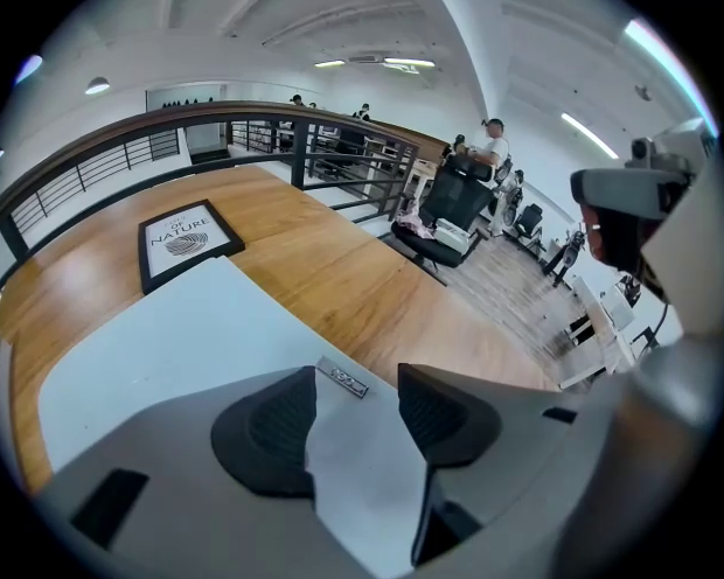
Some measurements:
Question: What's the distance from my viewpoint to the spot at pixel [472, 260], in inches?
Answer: 86.8 in

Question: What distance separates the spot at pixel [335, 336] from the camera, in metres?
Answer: 0.191 m

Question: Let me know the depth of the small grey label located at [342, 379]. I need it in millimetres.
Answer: 113 mm

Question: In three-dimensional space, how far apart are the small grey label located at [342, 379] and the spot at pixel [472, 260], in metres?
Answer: 2.641 m

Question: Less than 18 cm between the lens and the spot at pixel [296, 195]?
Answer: No

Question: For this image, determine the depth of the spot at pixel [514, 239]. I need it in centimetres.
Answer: 374.9 cm

